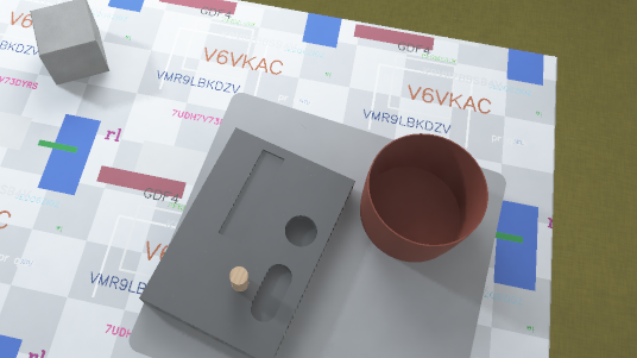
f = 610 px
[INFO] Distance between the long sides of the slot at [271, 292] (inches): 1 inch
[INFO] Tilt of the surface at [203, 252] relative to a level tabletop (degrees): 0°
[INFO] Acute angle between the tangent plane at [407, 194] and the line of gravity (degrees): 90°
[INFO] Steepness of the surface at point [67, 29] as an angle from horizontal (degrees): 0°
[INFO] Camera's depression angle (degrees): 68°
